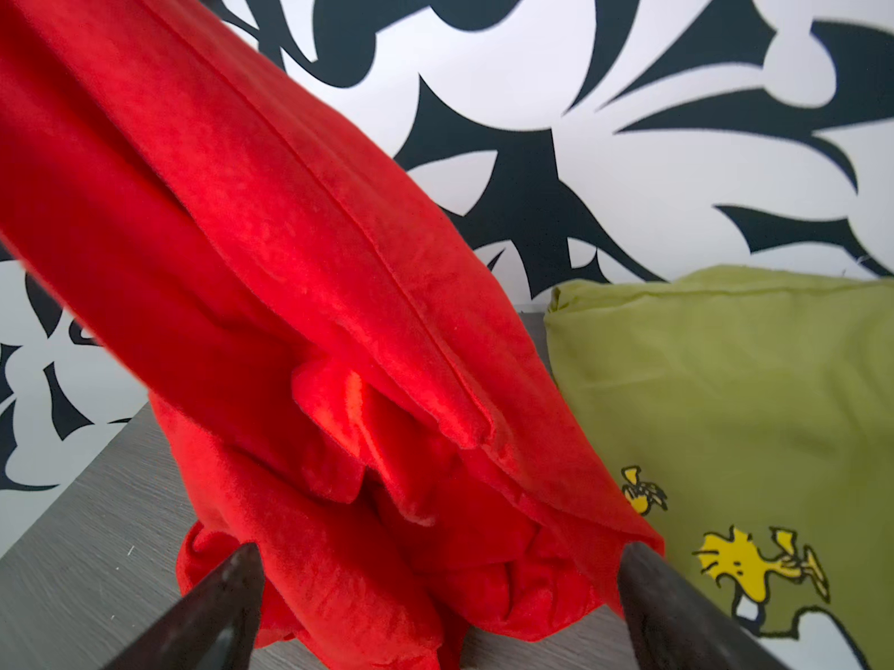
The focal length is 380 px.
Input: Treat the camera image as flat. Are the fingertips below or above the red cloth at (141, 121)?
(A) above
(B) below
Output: B
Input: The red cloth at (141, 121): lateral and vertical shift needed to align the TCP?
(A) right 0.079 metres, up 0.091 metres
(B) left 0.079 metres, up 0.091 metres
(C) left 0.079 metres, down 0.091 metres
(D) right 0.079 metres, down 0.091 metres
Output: B
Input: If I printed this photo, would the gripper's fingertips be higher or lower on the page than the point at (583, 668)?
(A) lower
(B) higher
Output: B
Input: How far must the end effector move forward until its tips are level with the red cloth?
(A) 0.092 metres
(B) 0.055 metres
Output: B
